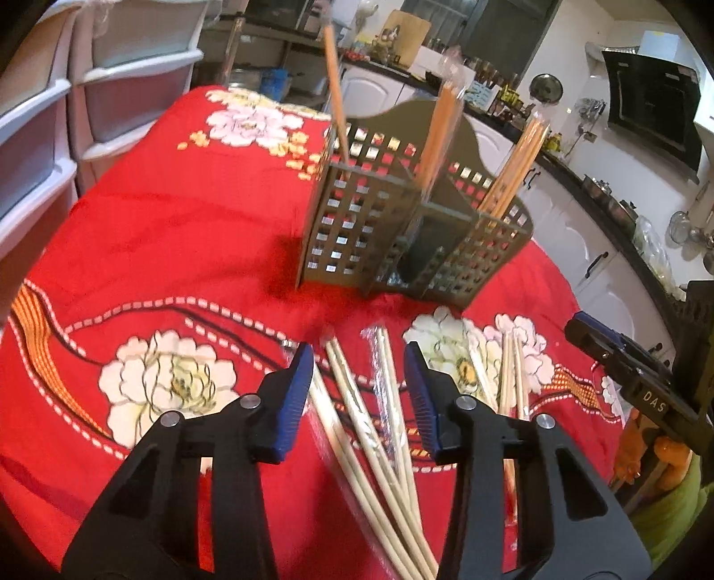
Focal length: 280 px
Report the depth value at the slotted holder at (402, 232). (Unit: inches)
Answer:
7.5 in
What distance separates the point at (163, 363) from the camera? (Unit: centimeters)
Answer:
13.6 cm
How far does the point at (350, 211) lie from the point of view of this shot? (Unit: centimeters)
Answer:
17.4 cm
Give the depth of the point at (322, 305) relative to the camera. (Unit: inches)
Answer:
8.3 in
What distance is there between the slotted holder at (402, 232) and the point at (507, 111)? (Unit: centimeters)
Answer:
228.2 cm
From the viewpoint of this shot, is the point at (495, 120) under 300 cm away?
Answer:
yes
